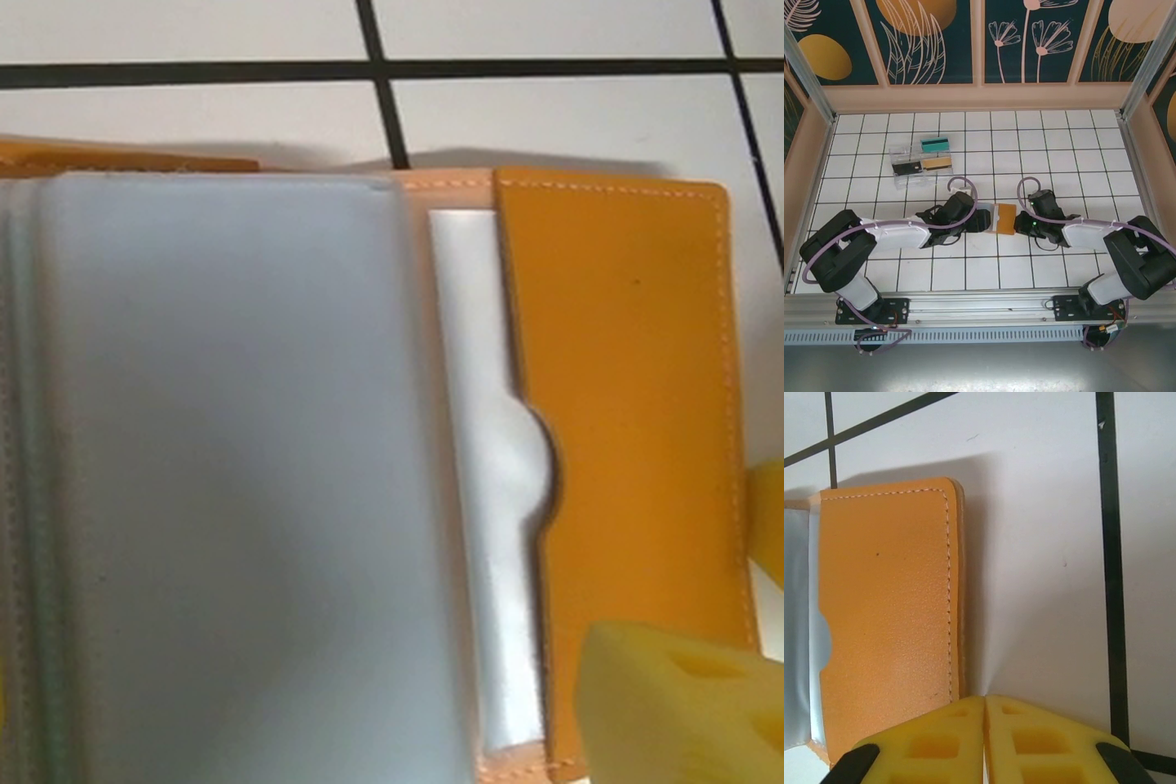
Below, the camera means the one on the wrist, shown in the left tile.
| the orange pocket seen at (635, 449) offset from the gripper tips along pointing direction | 0.06 meters |
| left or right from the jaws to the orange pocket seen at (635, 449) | right |
